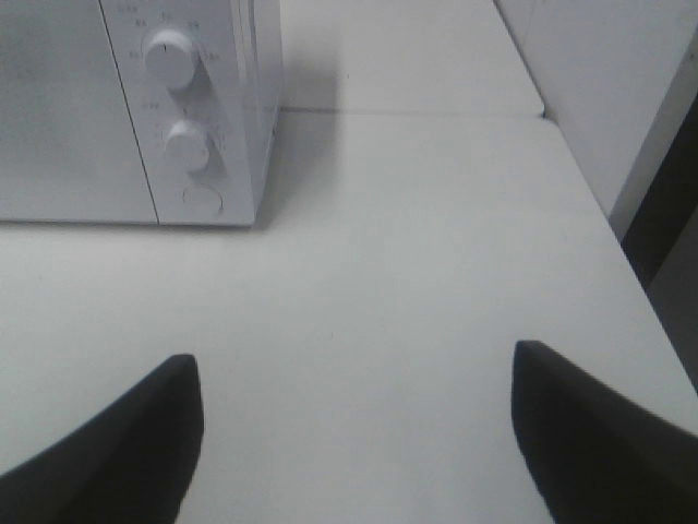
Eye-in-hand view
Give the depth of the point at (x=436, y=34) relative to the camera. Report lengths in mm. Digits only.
892
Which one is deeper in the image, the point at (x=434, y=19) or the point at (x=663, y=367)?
point at (x=434, y=19)
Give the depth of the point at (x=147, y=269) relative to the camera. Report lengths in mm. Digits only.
494
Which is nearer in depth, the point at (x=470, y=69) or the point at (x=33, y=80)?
point at (x=33, y=80)
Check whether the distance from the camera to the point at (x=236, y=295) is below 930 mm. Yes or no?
Yes
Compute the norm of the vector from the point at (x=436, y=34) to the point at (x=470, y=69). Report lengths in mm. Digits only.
120
